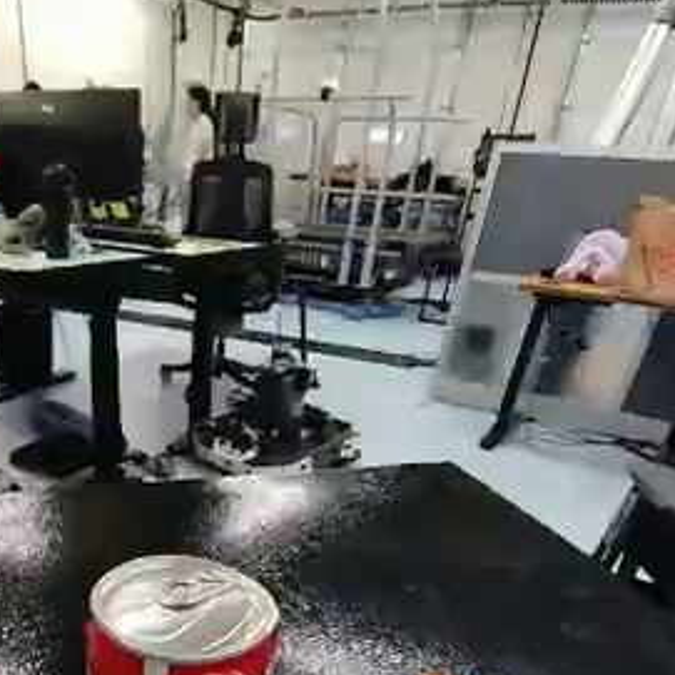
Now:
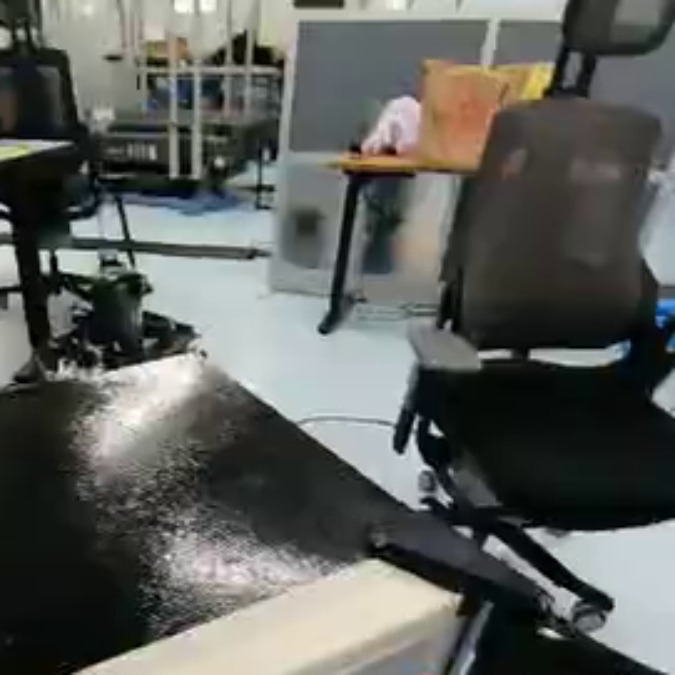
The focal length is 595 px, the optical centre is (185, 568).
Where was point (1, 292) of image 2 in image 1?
[165, 369]
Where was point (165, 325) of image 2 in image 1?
[324, 419]
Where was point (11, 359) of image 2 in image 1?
[165, 431]
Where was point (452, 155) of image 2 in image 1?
[657, 290]
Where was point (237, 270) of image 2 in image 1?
[398, 376]
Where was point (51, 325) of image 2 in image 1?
[211, 405]
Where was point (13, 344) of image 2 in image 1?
[168, 418]
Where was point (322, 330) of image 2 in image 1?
[485, 444]
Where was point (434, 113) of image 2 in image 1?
[644, 247]
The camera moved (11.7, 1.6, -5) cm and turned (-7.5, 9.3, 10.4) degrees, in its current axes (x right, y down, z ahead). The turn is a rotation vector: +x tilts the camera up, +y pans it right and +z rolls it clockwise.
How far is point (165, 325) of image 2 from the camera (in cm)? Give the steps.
Match in image 1: (324, 419)
Lens distortion: small
With the camera's turn undone = (324, 419) rotated by (7.5, -9.3, -10.4) degrees = (193, 323)
Parallax in x = 193 - 165 = 28 px
Pixels from centre = 193 - 185 = 8 px
Depth = (focal length * move right - pixels from centre * move ahead) / parallax = (595 * 11.7 - 8 * (-5)) / 28 = (6961.5 - (-40)) / 28 = 7001.5 / 28 = 250.1 cm
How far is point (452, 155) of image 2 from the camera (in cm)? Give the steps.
Match in image 1: (657, 290)
Lens distortion: too large to triangulate
Estimated depth: about 231.3 cm
